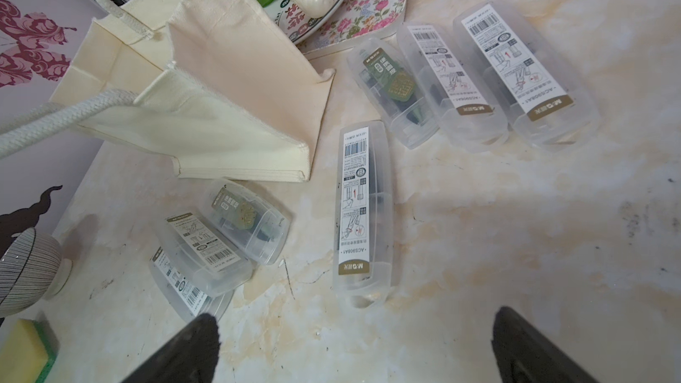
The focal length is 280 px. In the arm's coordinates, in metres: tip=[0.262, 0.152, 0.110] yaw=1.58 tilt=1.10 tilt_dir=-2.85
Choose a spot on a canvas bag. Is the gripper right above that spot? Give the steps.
Canvas bag: pixel (230, 94)
Going straight down, the gripper lands at: (437, 342)
Offset right in the image: about -0.106 m
Offset up in the image: about 0.148 m
Image right, in the arm's axes = (cos(yaw), sin(yaw)) = (cos(1.58), sin(1.58)) = (-0.009, 1.000)
Image up, in the arm's axes = (-sin(yaw), cos(yaw)) = (-1.000, -0.009)
Move = offset right * image right + offset up * image up = -0.106 * (-0.009, 1.000) + 0.148 * (-1.000, -0.009) = (-0.147, -0.107) m
Goal = tip + move = (0.262, 0.152) + (-0.147, -0.107) = (0.115, 0.045) m
Distance to move = sqrt((-0.147)^2 + (-0.107)^2) = 0.182 m
Lined up (within 0.02 m)? 0.182 >= 0.02, so no
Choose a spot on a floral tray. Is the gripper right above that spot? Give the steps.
Floral tray: pixel (370, 13)
Going straight down, the gripper lands at: (437, 342)
Offset right in the image: about -0.027 m
Offset up in the image: about 0.311 m
Image right, in the arm's axes = (cos(yaw), sin(yaw)) = (cos(1.58), sin(1.58)) = (-0.009, 1.000)
Image up, in the arm's axes = (-sin(yaw), cos(yaw)) = (-1.000, -0.009)
Move = offset right * image right + offset up * image up = -0.027 * (-0.009, 1.000) + 0.311 * (-1.000, -0.009) = (-0.311, -0.030) m
Goal = tip + move = (0.262, 0.152) + (-0.311, -0.030) = (-0.049, 0.122) m
Distance to move = sqrt((-0.311)^2 + (-0.030)^2) = 0.312 m
Lined up (within 0.02 m)? 0.312 >= 0.02, so no
